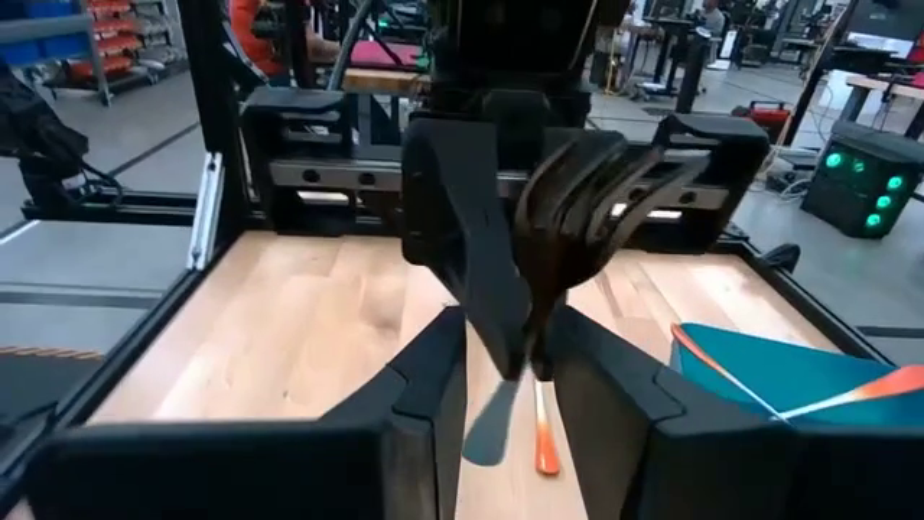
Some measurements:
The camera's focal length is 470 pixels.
Prompt: Distance and direction, both horizontal and vertical, from the gripper's aim to the orange-handled fork at (545, 435), in m?
Response: 0.058 to the right, 0.215 down

Prompt: find the forward offset of the orange-handled fork at (545, 435) from the fingertips along the tool axis
Report lengths in m. Leave out the unit.
Response: 0.215

